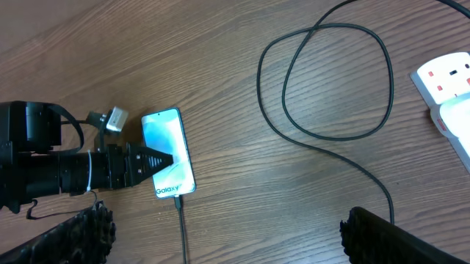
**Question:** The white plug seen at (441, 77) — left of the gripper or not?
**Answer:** No

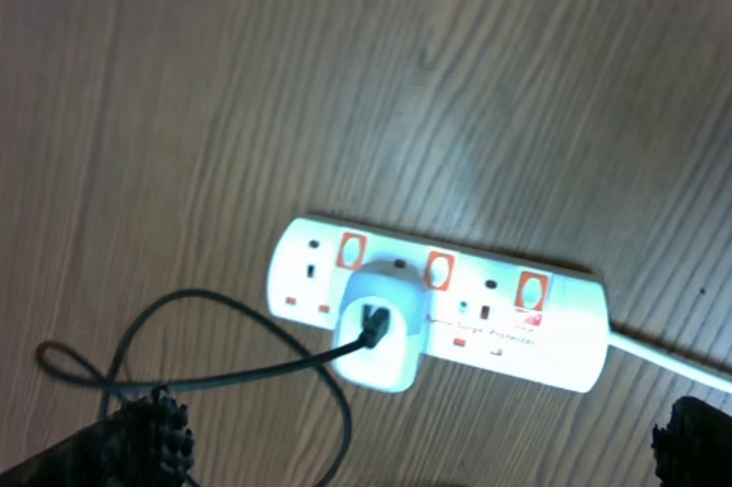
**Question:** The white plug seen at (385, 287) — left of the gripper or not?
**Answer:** Yes

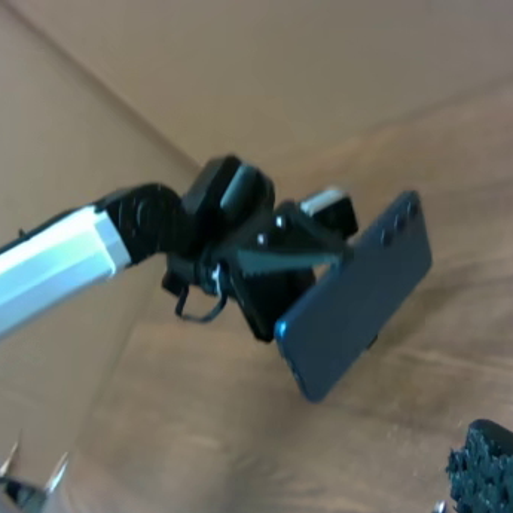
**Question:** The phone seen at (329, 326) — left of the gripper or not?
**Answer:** No

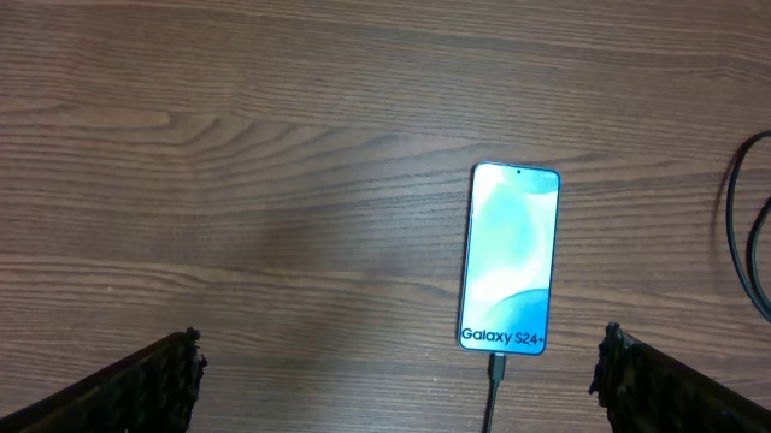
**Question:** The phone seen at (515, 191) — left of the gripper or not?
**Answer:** No

